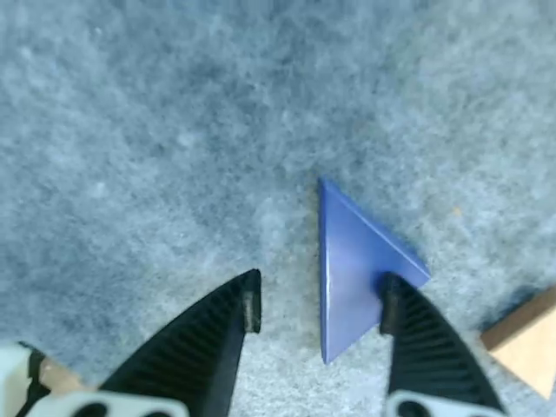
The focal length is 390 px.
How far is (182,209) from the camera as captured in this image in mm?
111

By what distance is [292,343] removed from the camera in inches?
5.17

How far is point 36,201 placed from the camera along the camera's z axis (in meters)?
0.112

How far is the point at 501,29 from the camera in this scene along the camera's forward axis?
89mm

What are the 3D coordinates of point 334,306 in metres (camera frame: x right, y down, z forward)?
(0.014, 0.029, 0.118)

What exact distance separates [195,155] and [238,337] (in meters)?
0.050

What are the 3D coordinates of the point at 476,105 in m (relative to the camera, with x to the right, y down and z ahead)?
(0.046, -0.025, 0.096)

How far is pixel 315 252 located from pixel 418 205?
0.032 m

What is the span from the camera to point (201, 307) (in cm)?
10.2

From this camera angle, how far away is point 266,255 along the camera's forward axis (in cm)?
11.7

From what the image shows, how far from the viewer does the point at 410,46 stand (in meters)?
0.091

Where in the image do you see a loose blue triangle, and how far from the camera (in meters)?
[356, 257], 0.111 meters

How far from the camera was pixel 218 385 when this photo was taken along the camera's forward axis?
0.086m

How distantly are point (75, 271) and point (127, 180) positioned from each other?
0.037m

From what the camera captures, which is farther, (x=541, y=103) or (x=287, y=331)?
(x=287, y=331)

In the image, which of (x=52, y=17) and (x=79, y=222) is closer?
(x=52, y=17)

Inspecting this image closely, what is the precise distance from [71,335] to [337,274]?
91 millimetres

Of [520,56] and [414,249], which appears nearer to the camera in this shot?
[520,56]
